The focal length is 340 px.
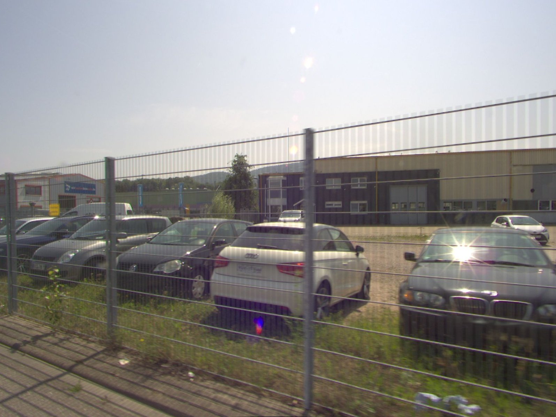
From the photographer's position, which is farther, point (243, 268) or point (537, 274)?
point (243, 268)

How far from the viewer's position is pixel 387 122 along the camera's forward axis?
2.33 m

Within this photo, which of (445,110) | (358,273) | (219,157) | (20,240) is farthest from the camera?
(358,273)

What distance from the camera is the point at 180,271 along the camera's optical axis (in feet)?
18.3

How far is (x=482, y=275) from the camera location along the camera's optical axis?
3.61 meters

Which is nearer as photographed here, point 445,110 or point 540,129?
point 540,129

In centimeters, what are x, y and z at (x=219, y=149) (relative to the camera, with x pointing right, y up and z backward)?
(-51, 49, -298)

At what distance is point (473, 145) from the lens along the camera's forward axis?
206 centimetres

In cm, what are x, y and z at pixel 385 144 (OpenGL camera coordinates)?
(73, 42, -234)

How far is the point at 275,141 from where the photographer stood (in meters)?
2.80

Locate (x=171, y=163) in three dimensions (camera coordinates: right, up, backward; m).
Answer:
(-1.05, 0.42, -3.36)

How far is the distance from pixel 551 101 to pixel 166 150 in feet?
9.56

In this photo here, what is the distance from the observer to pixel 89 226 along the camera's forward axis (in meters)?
4.12

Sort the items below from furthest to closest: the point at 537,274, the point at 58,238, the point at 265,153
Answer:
the point at 58,238, the point at 537,274, the point at 265,153

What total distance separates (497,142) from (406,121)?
1.77ft

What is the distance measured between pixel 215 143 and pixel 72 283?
581cm

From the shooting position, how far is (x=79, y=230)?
417cm

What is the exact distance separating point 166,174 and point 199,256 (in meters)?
0.84

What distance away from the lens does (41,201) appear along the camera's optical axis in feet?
15.2

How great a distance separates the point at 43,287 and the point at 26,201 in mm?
2798

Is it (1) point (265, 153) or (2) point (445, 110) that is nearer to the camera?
(2) point (445, 110)

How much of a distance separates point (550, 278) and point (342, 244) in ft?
8.50

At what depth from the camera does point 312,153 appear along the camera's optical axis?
2628mm
